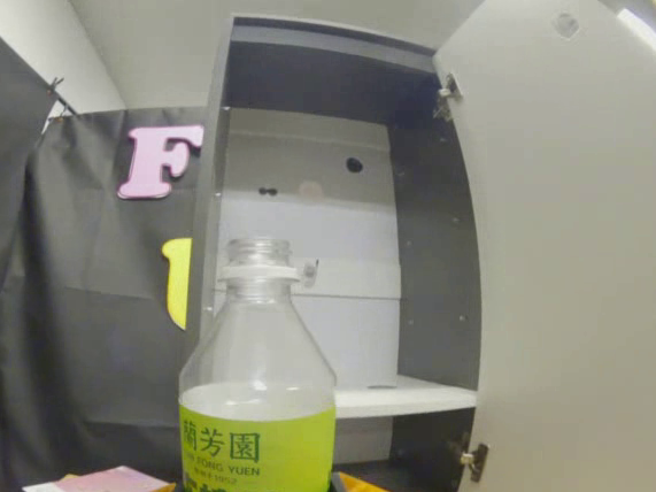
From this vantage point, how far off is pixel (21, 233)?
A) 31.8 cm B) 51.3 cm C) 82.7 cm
C
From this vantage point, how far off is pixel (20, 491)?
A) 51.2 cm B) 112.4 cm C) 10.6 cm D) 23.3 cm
A
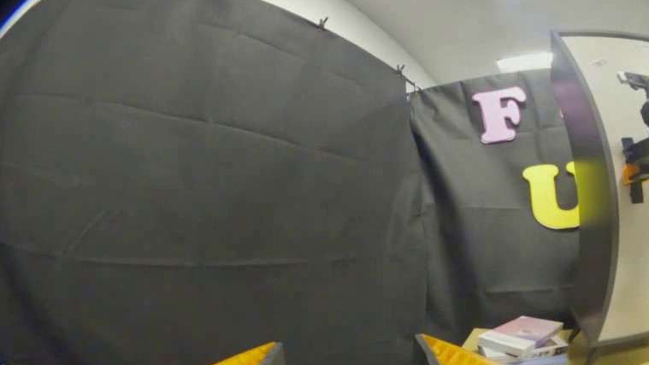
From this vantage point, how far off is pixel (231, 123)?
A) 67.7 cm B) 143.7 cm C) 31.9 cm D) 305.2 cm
A
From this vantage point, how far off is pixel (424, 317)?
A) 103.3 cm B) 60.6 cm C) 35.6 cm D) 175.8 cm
A
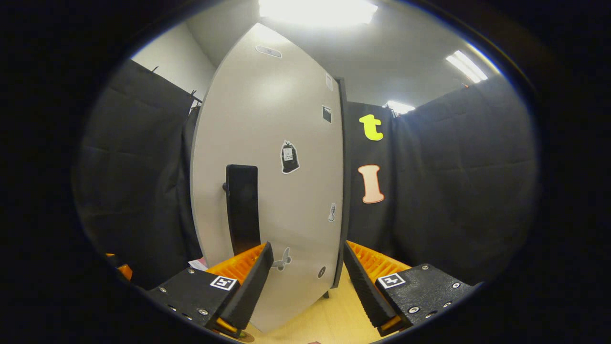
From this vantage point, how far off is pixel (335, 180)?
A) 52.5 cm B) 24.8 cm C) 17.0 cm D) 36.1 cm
D
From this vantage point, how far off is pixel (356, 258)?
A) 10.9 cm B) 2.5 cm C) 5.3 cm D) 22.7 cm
A
